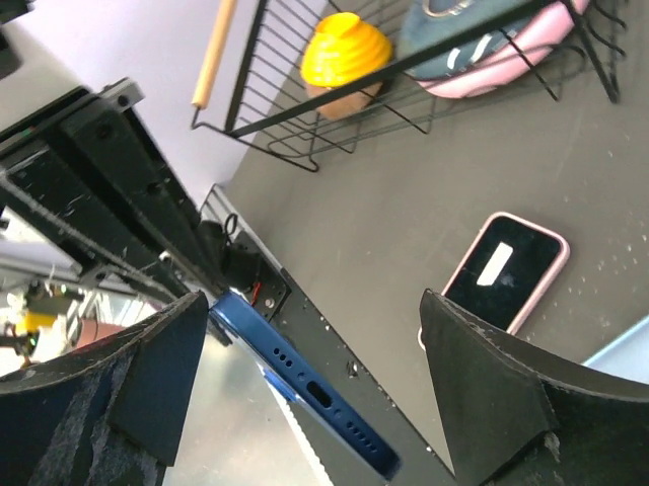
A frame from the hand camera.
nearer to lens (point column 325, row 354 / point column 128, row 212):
point column 128, row 212
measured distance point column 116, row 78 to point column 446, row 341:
759 mm
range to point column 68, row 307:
1319 mm
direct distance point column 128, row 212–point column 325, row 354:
350 mm
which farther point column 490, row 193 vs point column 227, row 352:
point column 227, row 352
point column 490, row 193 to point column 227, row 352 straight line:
465 mm
